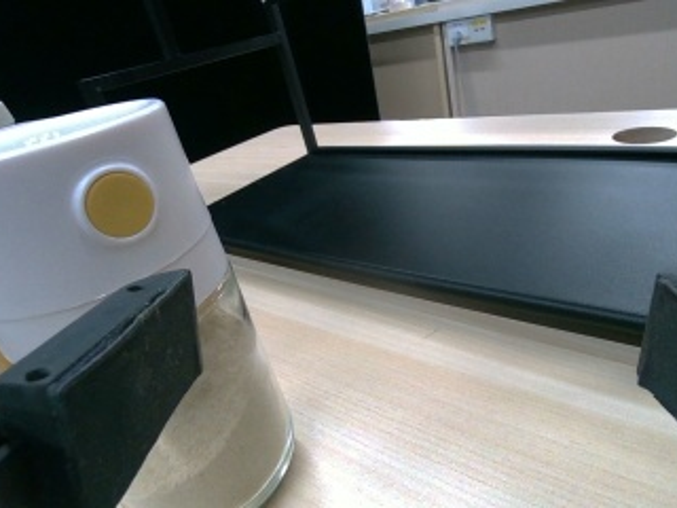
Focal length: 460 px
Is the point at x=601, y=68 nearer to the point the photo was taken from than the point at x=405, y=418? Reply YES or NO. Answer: NO
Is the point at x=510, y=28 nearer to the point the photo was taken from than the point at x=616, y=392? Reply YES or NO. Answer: NO
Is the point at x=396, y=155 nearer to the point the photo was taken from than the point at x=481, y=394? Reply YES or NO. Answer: NO
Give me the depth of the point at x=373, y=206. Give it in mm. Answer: 354
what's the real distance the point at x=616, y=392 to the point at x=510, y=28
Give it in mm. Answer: 1490
